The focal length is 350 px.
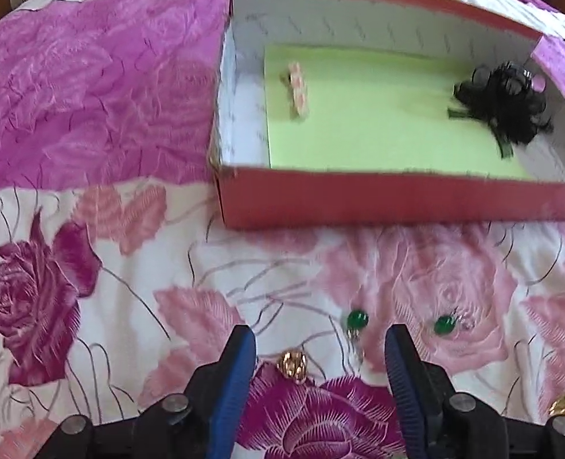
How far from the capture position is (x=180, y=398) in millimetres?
77

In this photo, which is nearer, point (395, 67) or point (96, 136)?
point (96, 136)

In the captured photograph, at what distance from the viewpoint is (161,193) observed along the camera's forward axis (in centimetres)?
18.8

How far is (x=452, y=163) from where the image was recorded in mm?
220

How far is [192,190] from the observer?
0.191 m

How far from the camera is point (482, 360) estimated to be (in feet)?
0.476

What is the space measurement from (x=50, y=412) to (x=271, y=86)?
0.827 ft

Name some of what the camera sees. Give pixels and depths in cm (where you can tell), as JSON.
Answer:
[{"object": "red box", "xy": [398, 197], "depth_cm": 16.3}, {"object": "pink hair clip", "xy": [296, 89], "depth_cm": 24.1}, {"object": "gold ring", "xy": [293, 364]}]

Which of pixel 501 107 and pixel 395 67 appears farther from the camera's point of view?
pixel 395 67

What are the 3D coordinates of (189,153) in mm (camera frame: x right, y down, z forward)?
(-58, -47, 207)

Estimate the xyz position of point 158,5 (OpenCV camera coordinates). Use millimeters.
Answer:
(-164, -285, 364)

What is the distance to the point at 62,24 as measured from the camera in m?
0.342

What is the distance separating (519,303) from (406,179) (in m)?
0.101

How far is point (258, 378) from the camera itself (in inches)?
5.38

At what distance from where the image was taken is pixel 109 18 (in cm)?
34.7

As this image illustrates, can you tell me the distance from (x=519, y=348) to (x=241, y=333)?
0.475 feet

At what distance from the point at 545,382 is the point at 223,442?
0.549 ft

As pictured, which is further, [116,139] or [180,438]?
[116,139]
